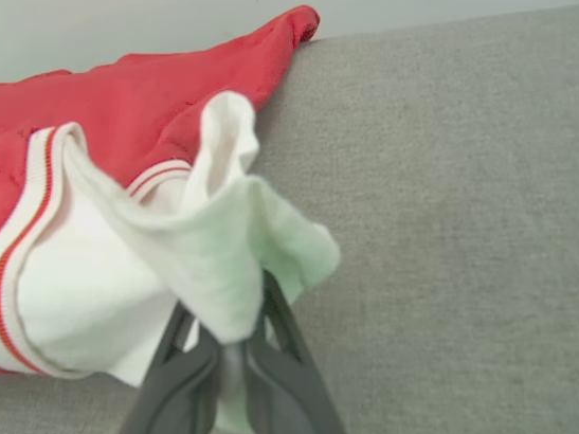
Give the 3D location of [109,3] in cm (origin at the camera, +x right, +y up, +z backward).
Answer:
(-18.8, 22.3, -53.5)

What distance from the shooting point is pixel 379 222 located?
21.8cm

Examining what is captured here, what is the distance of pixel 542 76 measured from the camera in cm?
28.5

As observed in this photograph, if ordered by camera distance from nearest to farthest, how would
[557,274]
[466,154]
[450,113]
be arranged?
1. [557,274]
2. [466,154]
3. [450,113]

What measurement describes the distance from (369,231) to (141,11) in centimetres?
43.4

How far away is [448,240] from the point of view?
0.207m

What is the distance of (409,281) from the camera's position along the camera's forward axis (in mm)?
195

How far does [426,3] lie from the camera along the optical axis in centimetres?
52.4

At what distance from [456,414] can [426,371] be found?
16 mm

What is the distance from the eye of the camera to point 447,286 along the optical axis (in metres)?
0.192

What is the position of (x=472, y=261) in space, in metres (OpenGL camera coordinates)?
(0.067, -0.017, -0.198)

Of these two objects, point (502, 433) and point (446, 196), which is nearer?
point (502, 433)

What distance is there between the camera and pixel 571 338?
173 millimetres

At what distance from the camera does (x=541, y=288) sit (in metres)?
0.187

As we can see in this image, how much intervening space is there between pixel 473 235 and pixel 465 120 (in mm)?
77

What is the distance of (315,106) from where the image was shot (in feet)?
0.957

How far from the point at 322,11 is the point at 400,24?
7.8 cm

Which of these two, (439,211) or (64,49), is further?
(64,49)

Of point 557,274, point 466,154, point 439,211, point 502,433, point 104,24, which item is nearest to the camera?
point 502,433

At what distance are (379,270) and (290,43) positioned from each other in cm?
20.2

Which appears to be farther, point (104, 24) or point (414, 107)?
point (104, 24)

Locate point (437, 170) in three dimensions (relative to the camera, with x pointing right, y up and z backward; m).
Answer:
(0.064, 0.020, -0.237)

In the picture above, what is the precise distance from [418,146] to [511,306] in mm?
94
